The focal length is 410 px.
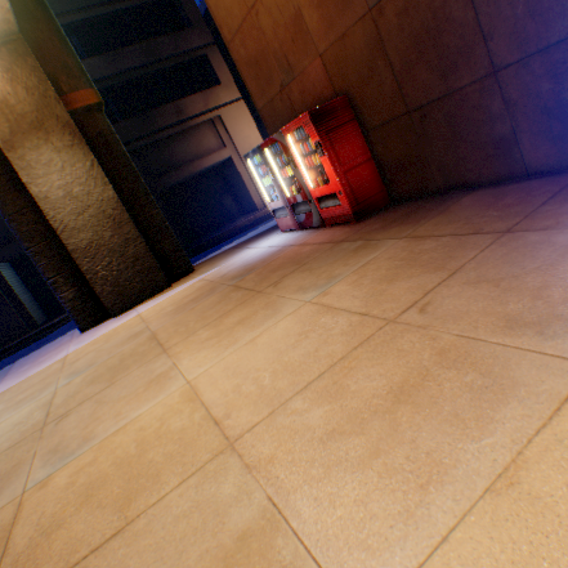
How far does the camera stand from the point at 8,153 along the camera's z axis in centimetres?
903

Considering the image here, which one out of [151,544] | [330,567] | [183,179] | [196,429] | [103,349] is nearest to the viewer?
[330,567]

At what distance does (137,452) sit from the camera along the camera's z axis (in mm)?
3310

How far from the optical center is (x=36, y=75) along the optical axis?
9117 mm

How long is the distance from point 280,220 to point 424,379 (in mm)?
7878

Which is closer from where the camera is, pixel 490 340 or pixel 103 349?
pixel 490 340

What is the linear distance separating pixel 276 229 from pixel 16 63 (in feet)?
21.9

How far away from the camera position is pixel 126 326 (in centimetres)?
841

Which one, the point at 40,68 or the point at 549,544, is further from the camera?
the point at 40,68

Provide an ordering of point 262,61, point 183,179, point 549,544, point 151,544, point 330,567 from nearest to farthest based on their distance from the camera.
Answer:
point 549,544, point 330,567, point 151,544, point 262,61, point 183,179

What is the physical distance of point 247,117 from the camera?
22.6 meters

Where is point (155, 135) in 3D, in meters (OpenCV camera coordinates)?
(-6.33, -7.42, 20.78)

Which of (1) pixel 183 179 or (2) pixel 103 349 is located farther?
(1) pixel 183 179

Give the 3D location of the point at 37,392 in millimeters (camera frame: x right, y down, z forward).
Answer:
(-3804, 1667, 6813)

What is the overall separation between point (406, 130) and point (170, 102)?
18649 millimetres

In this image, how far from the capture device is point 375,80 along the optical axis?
6157 mm

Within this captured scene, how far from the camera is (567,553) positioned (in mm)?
1259

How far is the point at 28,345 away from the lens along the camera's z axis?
1664 cm

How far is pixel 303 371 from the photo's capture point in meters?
3.18

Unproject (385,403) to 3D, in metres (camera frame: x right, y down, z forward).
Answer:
(0.59, 0.68, 2.35)

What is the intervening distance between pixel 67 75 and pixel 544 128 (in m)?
9.89

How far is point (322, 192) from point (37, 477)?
581 cm

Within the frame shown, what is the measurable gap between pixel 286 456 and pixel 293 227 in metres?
7.48
